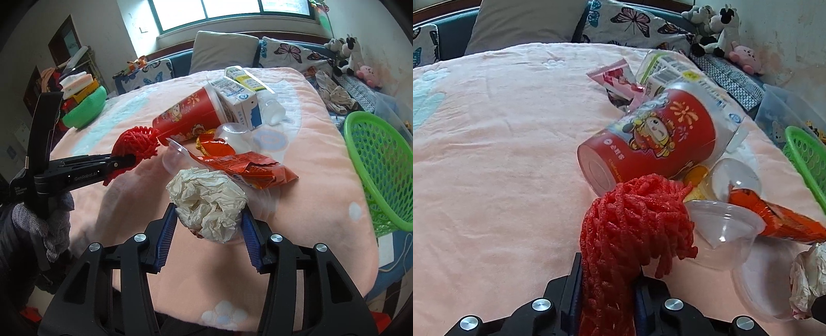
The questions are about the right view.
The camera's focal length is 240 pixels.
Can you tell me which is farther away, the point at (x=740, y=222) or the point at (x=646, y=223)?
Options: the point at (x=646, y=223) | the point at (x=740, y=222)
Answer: the point at (x=740, y=222)
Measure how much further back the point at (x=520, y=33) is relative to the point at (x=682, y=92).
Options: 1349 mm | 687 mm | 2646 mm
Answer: 687 mm
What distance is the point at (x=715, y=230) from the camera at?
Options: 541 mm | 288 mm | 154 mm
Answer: 154 mm
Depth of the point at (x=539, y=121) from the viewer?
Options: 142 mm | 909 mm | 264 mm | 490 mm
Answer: 264 mm
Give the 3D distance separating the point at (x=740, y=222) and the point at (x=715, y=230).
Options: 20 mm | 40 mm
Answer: 20 mm
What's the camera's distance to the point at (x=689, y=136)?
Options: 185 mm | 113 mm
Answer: 185 mm
